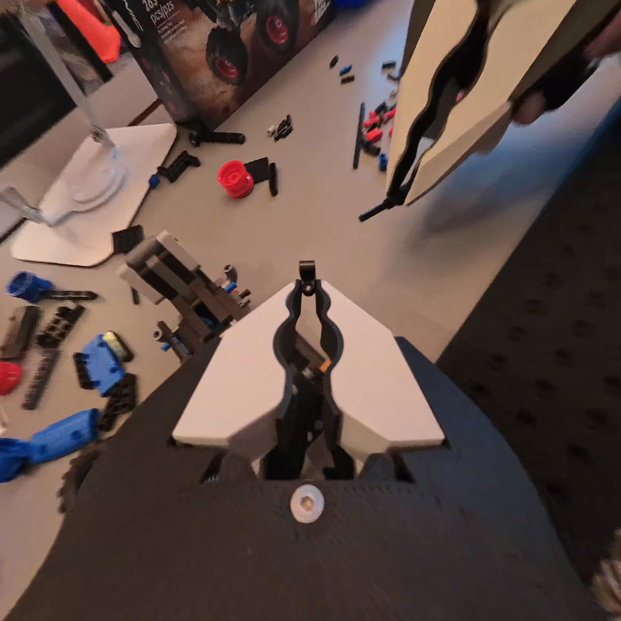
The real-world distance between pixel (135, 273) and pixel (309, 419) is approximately 14.0 cm.
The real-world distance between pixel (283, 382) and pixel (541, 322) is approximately 16.8 cm.
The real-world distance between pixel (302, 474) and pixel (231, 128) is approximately 38.7 cm.
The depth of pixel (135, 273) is 17.3 cm.
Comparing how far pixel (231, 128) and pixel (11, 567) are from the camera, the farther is pixel (231, 128).
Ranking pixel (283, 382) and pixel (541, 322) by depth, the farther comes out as pixel (541, 322).
